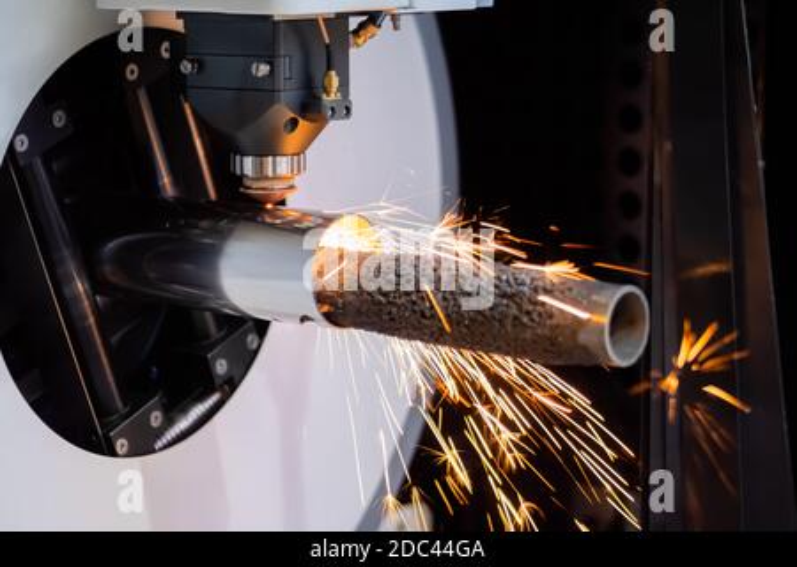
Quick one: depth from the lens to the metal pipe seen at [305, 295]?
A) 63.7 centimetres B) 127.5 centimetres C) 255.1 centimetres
B
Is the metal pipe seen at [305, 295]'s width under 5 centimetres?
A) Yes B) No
B
